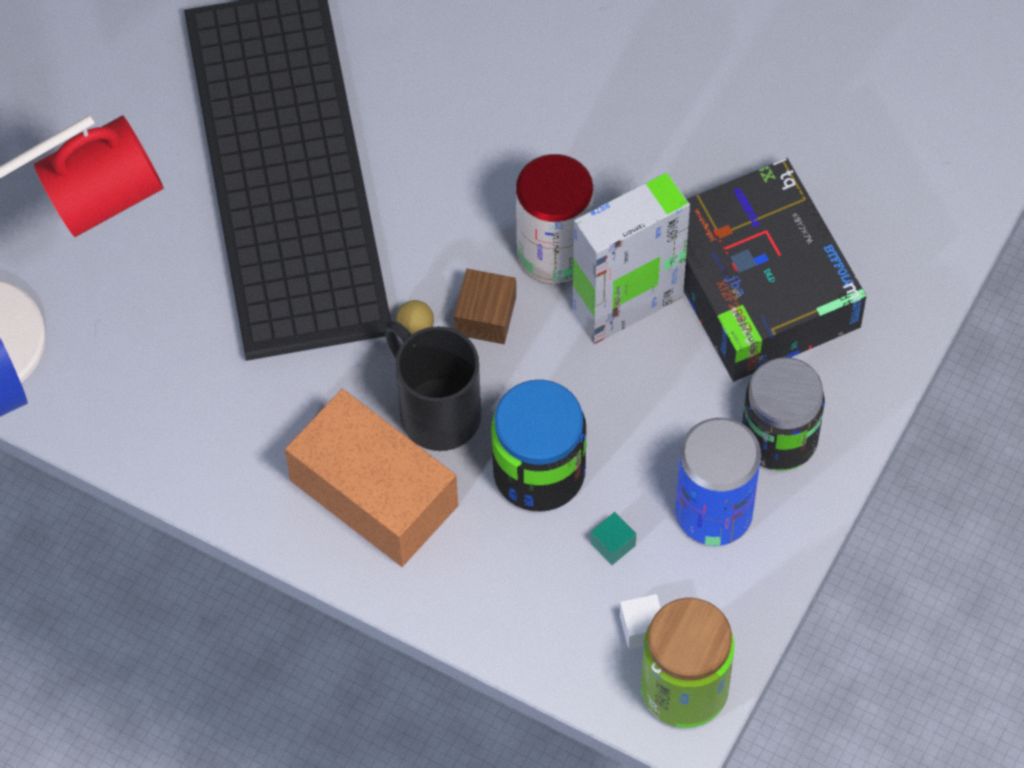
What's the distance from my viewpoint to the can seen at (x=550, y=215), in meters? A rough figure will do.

2.9 metres.

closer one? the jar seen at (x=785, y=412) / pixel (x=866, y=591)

The jar seen at (x=785, y=412).

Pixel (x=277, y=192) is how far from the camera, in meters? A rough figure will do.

3.0 metres.

